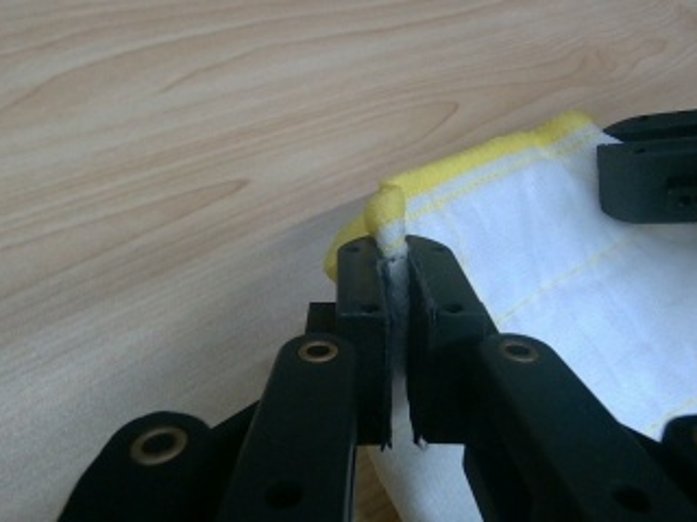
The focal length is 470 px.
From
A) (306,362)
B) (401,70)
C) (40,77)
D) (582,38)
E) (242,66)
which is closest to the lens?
(306,362)

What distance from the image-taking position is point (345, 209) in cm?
16.0

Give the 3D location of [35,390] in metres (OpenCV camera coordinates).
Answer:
(-0.076, 0.032, 0.114)

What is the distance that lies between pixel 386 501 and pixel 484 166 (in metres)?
0.090

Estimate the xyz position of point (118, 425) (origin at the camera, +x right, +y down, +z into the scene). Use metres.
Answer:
(-0.056, 0.040, 0.114)

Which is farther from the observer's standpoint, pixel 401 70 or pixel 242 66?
pixel 401 70

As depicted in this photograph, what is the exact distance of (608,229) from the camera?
0.133 m

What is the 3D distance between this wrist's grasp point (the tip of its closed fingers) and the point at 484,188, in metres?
0.040

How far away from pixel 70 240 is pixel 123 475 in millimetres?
101

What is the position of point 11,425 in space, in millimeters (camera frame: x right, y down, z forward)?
(-79, 38, 109)

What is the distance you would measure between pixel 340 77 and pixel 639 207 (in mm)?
120

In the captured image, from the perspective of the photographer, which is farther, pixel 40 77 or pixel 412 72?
pixel 412 72

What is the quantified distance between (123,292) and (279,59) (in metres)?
0.111

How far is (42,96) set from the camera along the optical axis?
153mm

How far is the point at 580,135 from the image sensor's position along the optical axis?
13.7cm

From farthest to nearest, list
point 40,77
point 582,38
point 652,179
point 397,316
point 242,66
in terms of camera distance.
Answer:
1. point 582,38
2. point 242,66
3. point 40,77
4. point 652,179
5. point 397,316

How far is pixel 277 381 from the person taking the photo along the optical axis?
64 millimetres

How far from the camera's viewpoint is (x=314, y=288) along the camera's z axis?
0.471ft

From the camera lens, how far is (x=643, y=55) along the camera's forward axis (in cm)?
25.4

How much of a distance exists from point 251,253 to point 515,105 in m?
0.138

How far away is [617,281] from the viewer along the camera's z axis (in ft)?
0.406

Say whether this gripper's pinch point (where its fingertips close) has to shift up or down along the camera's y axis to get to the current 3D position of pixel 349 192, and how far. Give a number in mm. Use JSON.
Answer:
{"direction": "up", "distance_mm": 31}

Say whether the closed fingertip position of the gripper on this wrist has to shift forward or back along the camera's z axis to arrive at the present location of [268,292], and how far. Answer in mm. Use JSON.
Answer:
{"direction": "forward", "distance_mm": 26}

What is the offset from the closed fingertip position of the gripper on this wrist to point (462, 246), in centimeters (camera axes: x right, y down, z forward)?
(1.9, -1.1, 0.2)

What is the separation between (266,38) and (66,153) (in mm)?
91

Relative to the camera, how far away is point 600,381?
0.369ft

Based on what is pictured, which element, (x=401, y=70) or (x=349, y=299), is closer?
(x=349, y=299)
